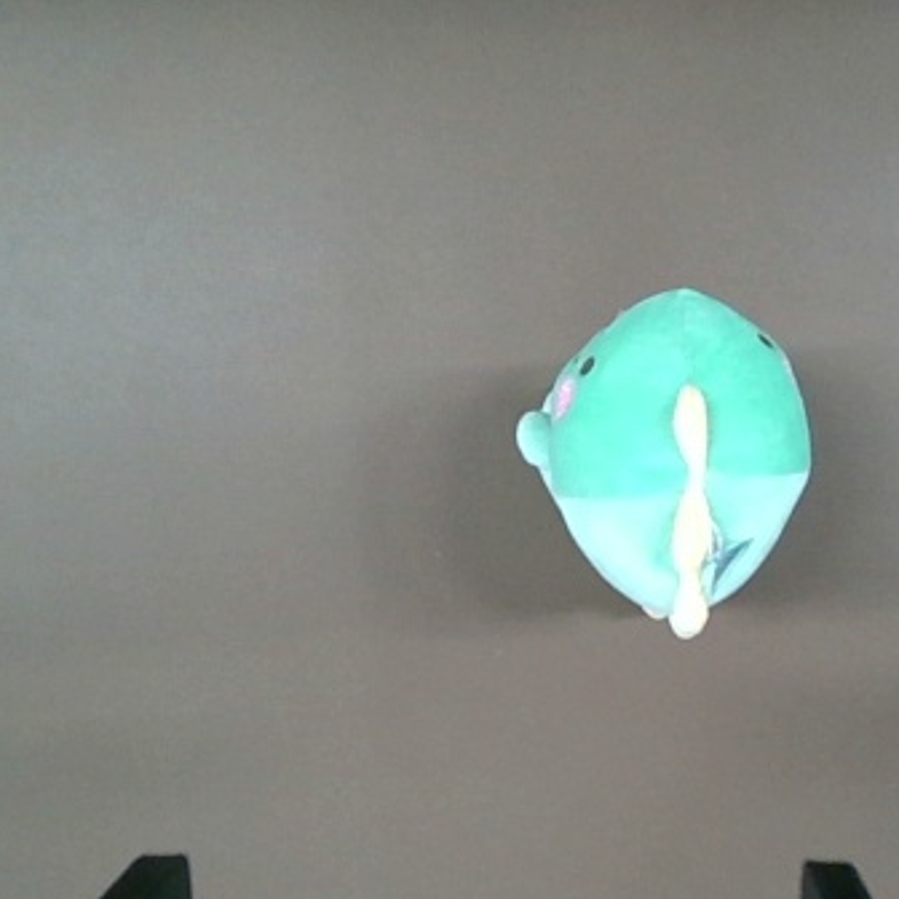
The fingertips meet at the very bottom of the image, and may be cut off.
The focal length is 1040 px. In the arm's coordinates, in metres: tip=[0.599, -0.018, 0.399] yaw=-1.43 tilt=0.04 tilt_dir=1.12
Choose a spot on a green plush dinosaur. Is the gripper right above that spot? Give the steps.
Green plush dinosaur: pixel (664, 440)
Spot straight below the gripper: (568, 549)
Gap right in the image: about 0.039 m
Gap up in the image: about 0.063 m
Image right, in the arm's axes = (cos(yaw), sin(yaw)) = (cos(-1.43), sin(-1.43)) = (0.140, -0.990)
Image up, in the arm's axes = (-sin(yaw), cos(yaw)) = (0.990, 0.140)
Move = gap right * image right + gap up * image up = 0.039 * (0.140, -0.990) + 0.063 * (0.990, 0.140) = (0.068, -0.030) m
Goal = tip + move = (0.599, -0.018) + (0.068, -0.030) = (0.667, -0.048) m
Distance to move = sqrt(0.068^2 + (-0.030)^2) = 0.074 m
Lined up (within 0.02 m)? 0.074 >= 0.02, so no
